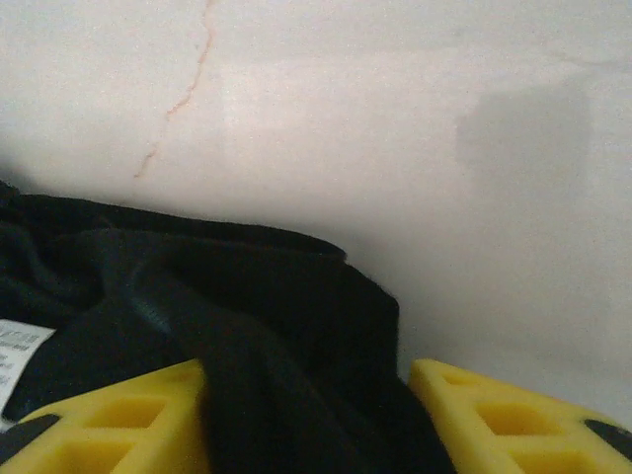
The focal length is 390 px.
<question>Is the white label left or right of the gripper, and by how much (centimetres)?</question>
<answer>8.7 centimeters left</answer>
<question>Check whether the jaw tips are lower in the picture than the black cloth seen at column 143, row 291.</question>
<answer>yes</answer>
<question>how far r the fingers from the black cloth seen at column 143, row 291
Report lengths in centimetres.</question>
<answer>roughly 4.5 centimeters</answer>
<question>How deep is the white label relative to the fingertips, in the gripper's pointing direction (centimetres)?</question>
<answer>roughly 1.7 centimeters</answer>
